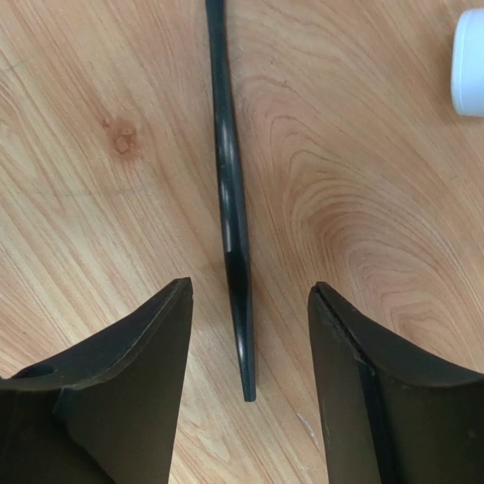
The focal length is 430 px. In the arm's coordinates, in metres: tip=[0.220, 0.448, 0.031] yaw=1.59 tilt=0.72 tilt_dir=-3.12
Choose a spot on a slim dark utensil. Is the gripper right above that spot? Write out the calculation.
Slim dark utensil: at (230, 175)
Spot straight below the gripper: (248, 282)
Error right in the picture ≈ -0.005 m
Error up in the picture ≈ 0.039 m
Picture right, in the arm's axes = (cos(yaw), sin(yaw)) = (cos(1.59), sin(1.59)) = (-0.019, 1.000)
Picture up, in the arm's axes = (-sin(yaw), cos(yaw)) = (-1.000, -0.019)
Move = error right · picture right + error up · picture up = -0.005 · (-0.019, 1.000) + 0.039 · (-1.000, -0.019) = (-0.039, -0.006) m
Target = tip + move = (0.220, 0.448) + (-0.039, -0.006) = (0.181, 0.442) m
Length of the move = √((-0.039)² + (-0.006)²) = 0.039 m
Lined up (within 0.02 m)? 0.039 ≥ 0.02, so no
